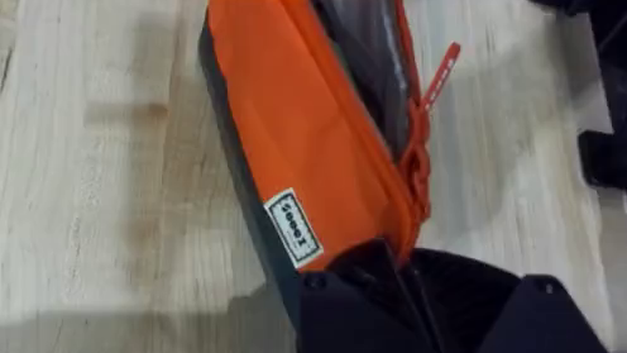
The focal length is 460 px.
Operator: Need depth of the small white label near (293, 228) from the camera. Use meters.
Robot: 0.213 m.
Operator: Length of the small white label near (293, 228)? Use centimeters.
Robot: 3.5 cm.
